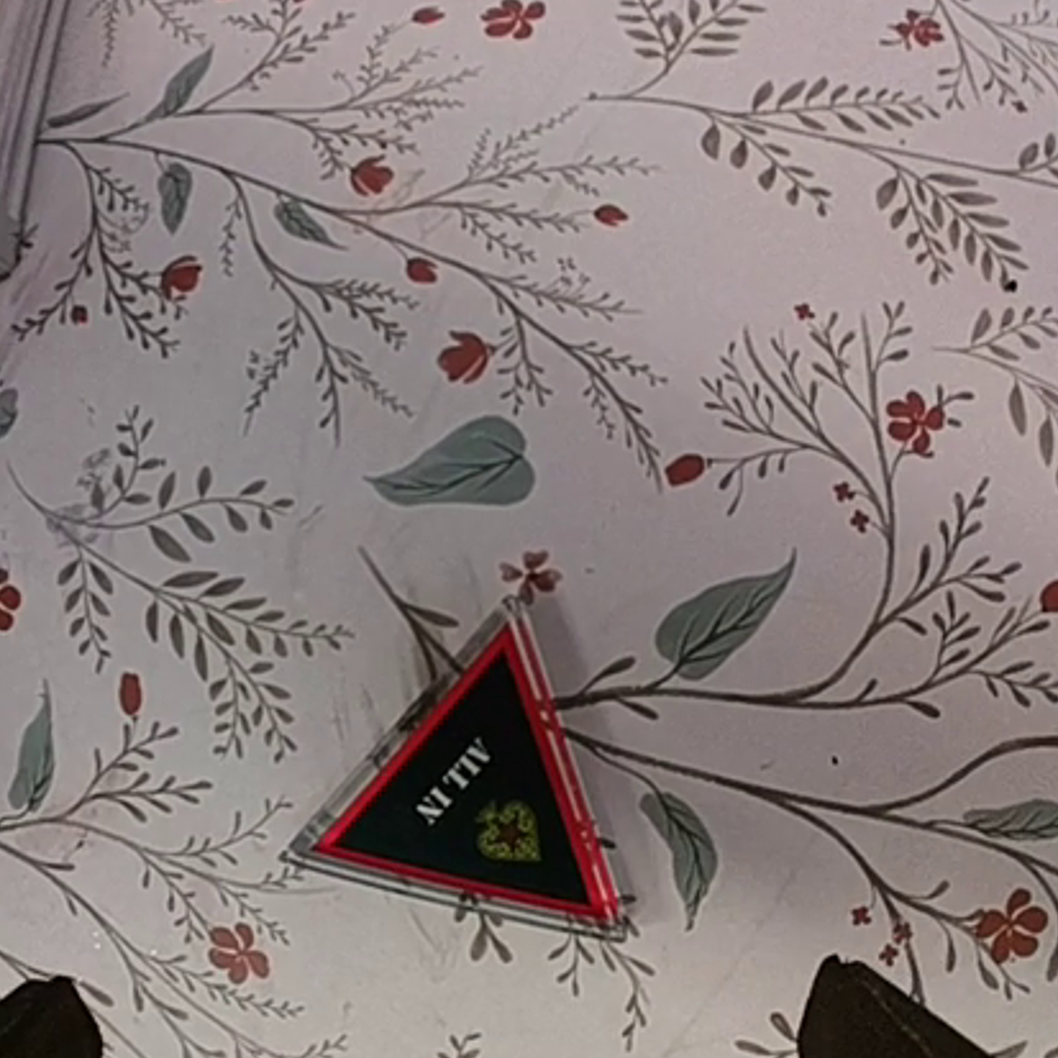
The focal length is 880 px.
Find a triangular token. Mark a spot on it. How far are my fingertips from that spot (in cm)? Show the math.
Where the fingertips would meet: pixel (443, 1034), depth ≈ 9.3 cm
Triangular token: pixel (464, 803), depth ≈ 16.6 cm
Forward = object depth - fingertip depth = 16.6 - 9.3 = 7.3 cm
Right of the fingertips ≈ 0.5 cm
Down from the fingertips ≈ -1.1 cm
Total distance = √(forward² + right² + down²) = √(7.3² + 0.5² + (-1.1)²) = 7.4 cm
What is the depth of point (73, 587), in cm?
19.7
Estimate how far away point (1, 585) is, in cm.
20.2
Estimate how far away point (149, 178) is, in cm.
21.1
